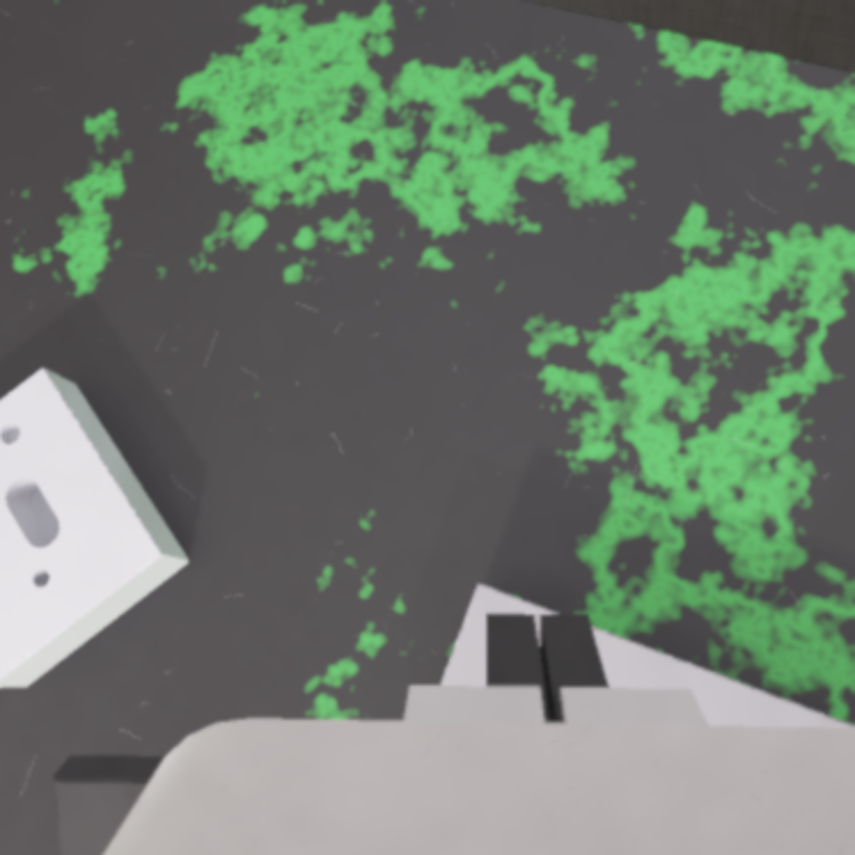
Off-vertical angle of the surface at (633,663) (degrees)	90
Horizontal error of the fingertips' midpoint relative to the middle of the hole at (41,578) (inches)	8.2
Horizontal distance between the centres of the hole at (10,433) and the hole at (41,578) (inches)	2.5
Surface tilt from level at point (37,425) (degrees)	0
